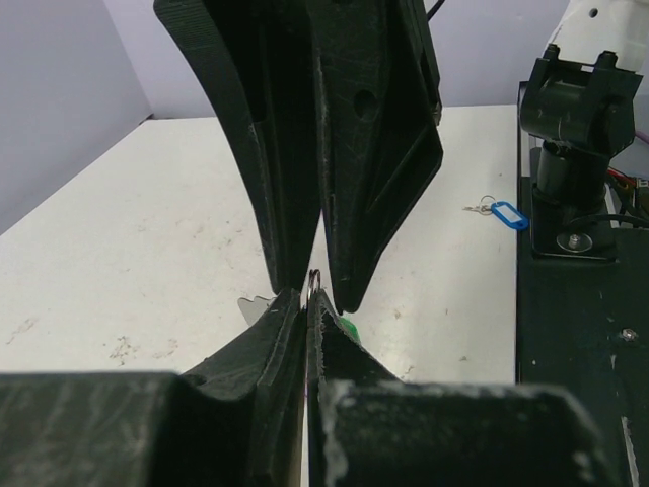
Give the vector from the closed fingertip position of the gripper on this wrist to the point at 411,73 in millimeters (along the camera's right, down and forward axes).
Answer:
(36, -76, 0)

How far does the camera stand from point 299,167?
176mm

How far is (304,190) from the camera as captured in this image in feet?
0.592

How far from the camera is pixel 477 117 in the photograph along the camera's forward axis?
652 millimetres

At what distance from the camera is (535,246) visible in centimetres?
41.9

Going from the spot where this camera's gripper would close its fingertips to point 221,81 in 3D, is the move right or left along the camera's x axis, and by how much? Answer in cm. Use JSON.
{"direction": "left", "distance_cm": 2.9}

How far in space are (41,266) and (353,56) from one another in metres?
0.575

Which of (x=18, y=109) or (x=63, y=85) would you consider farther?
(x=63, y=85)

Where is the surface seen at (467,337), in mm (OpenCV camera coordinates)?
(119, 78, 363)

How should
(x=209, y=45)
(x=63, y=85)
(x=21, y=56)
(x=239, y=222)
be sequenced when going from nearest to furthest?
(x=209, y=45)
(x=239, y=222)
(x=21, y=56)
(x=63, y=85)

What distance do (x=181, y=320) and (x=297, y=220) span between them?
0.998 feet

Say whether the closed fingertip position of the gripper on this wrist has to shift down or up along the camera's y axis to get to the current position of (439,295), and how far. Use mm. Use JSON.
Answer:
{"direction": "down", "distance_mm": 29}

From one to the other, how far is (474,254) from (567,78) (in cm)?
17.3

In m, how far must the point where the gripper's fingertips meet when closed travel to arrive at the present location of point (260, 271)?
0.330

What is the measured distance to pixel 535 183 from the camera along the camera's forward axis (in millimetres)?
477

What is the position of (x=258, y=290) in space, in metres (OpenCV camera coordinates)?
(-0.068, 0.049, 0.451)

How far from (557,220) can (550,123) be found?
0.338 feet

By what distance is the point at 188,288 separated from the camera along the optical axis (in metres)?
0.473

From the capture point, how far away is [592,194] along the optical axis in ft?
1.427

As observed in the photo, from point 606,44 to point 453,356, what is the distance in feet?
0.909

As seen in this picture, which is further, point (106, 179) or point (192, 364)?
point (106, 179)

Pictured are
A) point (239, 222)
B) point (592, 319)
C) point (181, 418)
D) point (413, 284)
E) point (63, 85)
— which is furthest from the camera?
point (63, 85)

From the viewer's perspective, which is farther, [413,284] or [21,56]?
[21,56]

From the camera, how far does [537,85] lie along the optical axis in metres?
0.390

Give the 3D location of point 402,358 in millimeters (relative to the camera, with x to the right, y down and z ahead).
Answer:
(63, 94, 358)

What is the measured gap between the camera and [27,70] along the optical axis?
69.7 cm

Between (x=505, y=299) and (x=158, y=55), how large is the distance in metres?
0.804
